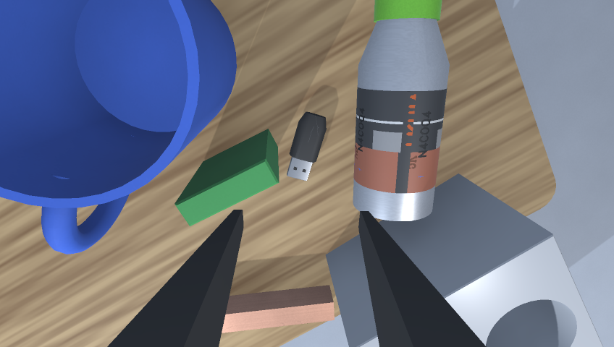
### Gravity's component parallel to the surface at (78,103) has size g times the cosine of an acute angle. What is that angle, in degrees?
Approximately 0 degrees

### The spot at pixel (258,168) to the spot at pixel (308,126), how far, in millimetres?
Approximately 58 millimetres

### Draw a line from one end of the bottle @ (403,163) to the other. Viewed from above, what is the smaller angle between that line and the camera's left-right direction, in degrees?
Approximately 90 degrees

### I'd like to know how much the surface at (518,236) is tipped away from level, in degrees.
Approximately 90 degrees

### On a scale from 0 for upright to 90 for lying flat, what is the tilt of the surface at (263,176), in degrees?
Approximately 90 degrees

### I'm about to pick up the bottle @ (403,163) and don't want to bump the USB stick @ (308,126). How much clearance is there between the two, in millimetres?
Approximately 17 millimetres

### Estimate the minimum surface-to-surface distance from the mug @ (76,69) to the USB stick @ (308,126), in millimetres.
Approximately 39 millimetres

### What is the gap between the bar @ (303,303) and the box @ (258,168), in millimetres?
Approximately 82 millimetres

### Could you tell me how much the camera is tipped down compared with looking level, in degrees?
Approximately 71 degrees

